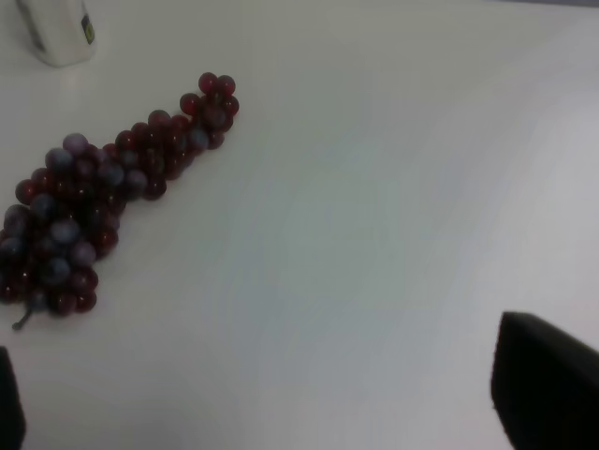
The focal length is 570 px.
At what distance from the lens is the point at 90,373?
1.222 ft

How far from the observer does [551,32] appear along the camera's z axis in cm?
58.1

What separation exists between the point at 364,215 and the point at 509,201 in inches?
4.58

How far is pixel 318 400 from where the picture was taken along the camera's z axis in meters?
0.363

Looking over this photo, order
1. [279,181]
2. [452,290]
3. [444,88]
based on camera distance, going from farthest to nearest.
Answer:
[444,88], [279,181], [452,290]

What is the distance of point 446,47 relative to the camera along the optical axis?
0.566 m

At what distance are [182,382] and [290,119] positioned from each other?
0.250 m

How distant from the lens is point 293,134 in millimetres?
498

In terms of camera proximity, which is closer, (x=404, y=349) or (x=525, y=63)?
(x=404, y=349)

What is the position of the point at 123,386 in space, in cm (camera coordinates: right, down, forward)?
(-11.5, 9.5, 36.8)

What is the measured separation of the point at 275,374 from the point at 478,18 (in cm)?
43.0

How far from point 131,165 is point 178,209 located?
48 millimetres

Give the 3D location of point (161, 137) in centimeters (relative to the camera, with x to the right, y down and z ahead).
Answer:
(-11.1, -7.7, 44.5)

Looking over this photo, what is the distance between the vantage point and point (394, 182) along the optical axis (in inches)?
18.38

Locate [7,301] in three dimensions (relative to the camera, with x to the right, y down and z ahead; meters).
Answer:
(-0.201, 0.044, 0.394)

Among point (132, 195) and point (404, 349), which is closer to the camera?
point (404, 349)

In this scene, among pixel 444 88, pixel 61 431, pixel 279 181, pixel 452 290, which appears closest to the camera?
pixel 61 431

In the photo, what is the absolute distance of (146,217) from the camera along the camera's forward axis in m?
0.445

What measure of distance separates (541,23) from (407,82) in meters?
0.170

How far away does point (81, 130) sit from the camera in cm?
49.8

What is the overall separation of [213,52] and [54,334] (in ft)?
1.010

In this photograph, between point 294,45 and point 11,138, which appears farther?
point 294,45

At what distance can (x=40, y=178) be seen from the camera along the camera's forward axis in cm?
40.6
